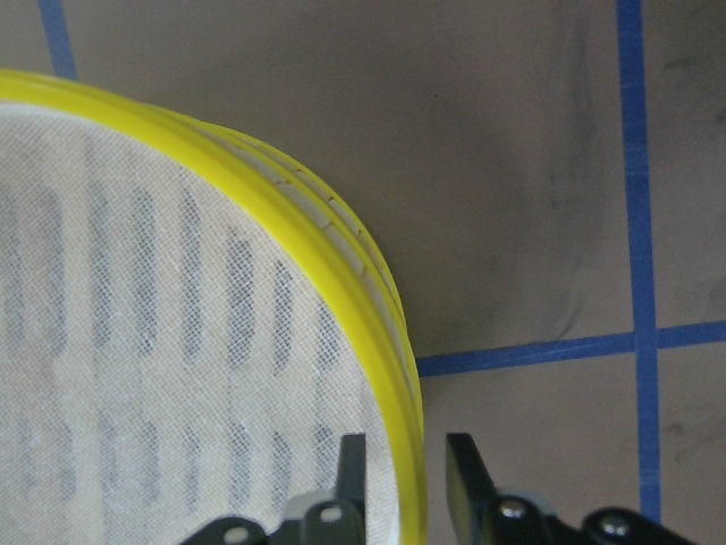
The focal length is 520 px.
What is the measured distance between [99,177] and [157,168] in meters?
0.018

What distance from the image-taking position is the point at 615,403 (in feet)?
0.814

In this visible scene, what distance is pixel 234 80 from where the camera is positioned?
227 mm

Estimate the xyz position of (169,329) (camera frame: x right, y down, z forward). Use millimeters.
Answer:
(-62, 19, 161)

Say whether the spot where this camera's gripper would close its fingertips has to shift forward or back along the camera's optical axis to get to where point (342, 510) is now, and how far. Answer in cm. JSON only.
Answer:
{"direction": "back", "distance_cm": 4.5}

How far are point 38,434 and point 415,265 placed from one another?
0.513ft

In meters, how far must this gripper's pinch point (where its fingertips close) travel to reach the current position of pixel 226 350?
0.065

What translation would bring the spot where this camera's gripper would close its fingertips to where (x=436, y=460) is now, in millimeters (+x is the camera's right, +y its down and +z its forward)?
(22, 34, 99)

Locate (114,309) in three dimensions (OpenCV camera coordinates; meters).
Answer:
(-0.079, 0.012, 0.161)

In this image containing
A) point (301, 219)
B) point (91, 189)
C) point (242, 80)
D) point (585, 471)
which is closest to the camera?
point (301, 219)

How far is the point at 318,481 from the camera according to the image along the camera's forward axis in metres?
0.167

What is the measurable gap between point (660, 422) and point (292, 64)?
237mm

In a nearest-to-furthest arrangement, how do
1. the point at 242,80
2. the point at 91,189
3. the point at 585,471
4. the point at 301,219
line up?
the point at 301,219 < the point at 91,189 < the point at 242,80 < the point at 585,471

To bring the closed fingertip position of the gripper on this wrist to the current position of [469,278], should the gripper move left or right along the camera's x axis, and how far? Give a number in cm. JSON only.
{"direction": "right", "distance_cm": 3.4}

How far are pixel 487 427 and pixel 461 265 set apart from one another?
8.1 cm

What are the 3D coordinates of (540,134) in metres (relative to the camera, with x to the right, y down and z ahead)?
(0.073, -0.058, 0.225)

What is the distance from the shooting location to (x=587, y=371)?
246mm

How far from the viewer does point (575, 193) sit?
0.229 metres

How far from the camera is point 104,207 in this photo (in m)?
0.155

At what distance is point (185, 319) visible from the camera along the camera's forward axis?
16.0 centimetres

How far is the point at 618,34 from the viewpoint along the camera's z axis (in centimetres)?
21.5

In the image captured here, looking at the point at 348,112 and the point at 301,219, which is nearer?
the point at 301,219

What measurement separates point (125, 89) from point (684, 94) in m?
0.240

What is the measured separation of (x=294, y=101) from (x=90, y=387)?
138mm

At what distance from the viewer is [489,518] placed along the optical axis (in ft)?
0.375

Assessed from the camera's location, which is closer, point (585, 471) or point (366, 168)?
point (366, 168)
